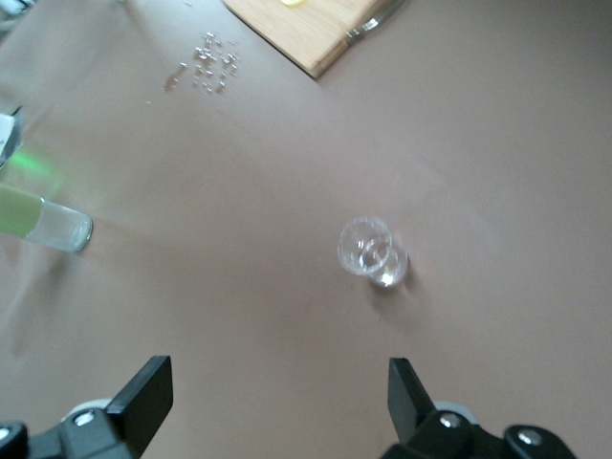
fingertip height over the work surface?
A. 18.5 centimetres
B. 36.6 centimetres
A.
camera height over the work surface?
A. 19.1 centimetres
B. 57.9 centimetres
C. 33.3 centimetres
C.
